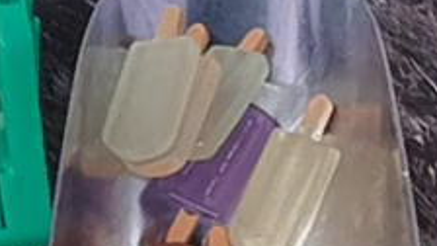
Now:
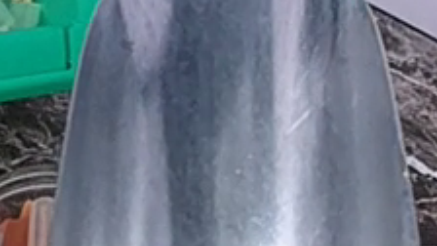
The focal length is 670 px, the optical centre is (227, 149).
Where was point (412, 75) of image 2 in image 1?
out of view
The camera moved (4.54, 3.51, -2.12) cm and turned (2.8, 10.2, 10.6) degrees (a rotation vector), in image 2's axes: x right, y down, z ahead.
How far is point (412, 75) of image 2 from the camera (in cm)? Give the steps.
Match in image 1: out of view, so can't triangulate
Depth by eye: about 47.8 cm
